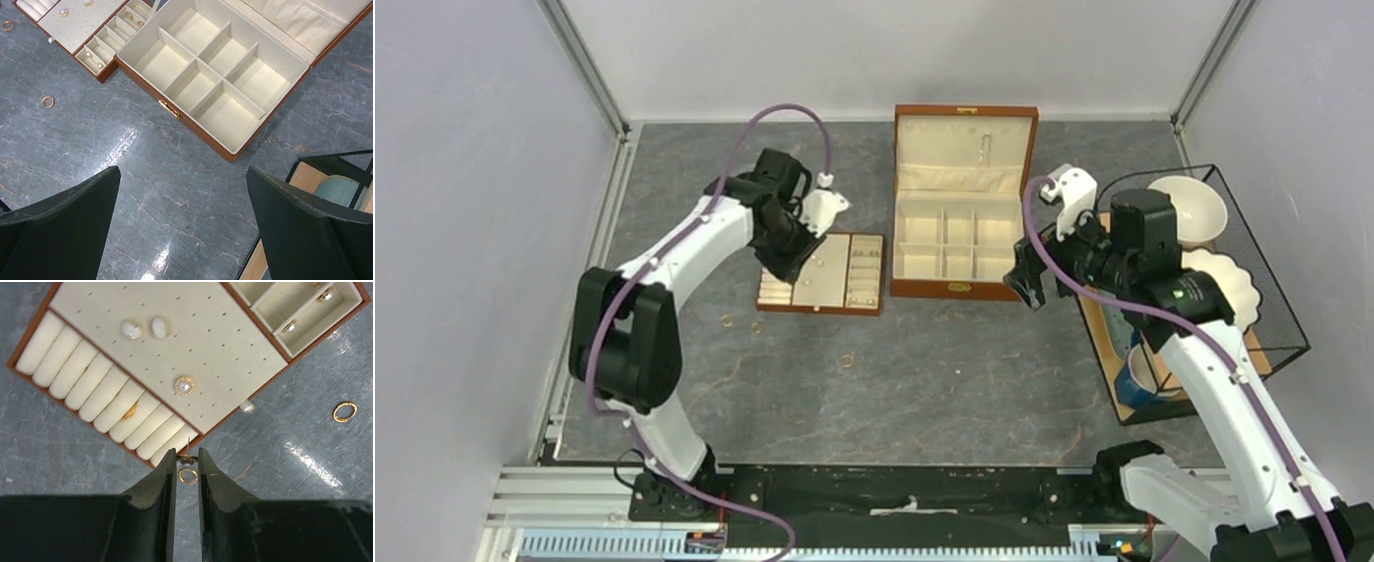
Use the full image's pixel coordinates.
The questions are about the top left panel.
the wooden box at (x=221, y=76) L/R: Right
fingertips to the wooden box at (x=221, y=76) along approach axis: 245 millimetres
